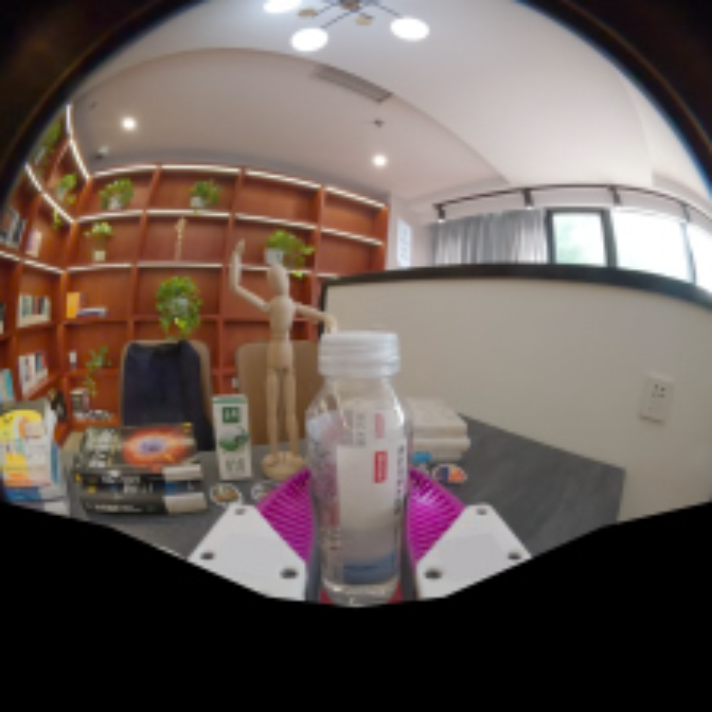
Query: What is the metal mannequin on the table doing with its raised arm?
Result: The mannequin looks wooden rather than metal, and it is simply posed with one arm held up.
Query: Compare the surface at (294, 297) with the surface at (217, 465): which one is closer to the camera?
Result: the surface at (217, 465)
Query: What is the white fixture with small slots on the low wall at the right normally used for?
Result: Plugging in electrical devices
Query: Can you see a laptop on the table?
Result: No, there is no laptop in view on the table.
